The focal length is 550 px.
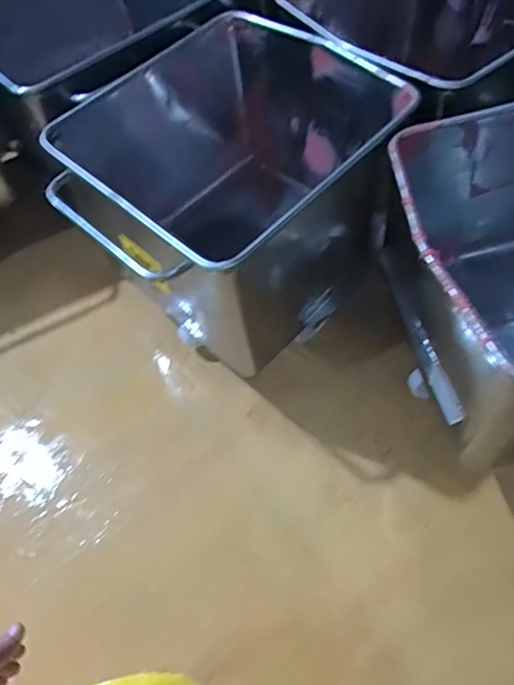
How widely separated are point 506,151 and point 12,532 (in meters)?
1.657

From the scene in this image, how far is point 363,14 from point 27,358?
1.572 m

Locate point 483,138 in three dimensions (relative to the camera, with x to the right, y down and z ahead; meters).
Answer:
(0.543, -0.490, 1.318)

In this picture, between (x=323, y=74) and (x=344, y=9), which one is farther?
(x=344, y=9)

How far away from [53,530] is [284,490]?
0.649 metres

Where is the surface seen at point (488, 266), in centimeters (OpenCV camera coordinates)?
(69.8, -23.0, 165.9)

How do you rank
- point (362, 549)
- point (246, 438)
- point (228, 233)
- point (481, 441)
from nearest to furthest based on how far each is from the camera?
point (481, 441)
point (362, 549)
point (246, 438)
point (228, 233)

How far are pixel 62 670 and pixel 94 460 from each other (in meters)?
0.524

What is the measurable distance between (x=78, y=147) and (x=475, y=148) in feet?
3.354

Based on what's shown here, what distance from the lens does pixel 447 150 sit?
1322 mm

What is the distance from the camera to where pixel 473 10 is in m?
1.781

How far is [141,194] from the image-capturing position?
1795 mm

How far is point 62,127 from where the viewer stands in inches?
54.99

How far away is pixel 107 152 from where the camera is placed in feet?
5.202

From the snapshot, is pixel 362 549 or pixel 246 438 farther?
pixel 246 438

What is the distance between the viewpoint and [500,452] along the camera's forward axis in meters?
1.287

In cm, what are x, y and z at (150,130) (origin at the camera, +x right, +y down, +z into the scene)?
(-32.0, -64.1, 166.1)

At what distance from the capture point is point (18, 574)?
58.51 inches

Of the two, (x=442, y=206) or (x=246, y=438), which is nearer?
(x=442, y=206)

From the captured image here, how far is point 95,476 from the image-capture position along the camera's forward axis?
1.594 m

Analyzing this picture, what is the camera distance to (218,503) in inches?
60.93

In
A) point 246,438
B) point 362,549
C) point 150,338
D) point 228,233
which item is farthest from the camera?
point 228,233

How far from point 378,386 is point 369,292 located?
0.273 meters
